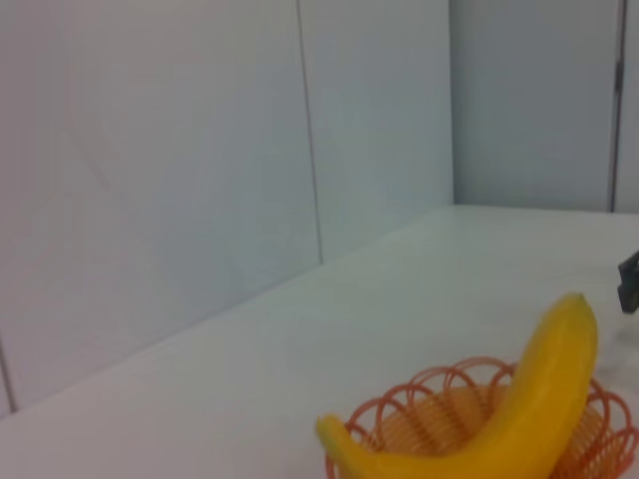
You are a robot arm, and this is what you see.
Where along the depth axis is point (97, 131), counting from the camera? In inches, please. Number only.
20.2
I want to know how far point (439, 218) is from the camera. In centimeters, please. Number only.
96.4
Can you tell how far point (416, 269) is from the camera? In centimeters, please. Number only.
72.3
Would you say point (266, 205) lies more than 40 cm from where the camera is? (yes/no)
Yes.
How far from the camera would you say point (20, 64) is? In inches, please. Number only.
18.1
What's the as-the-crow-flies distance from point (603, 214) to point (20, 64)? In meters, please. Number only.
0.774
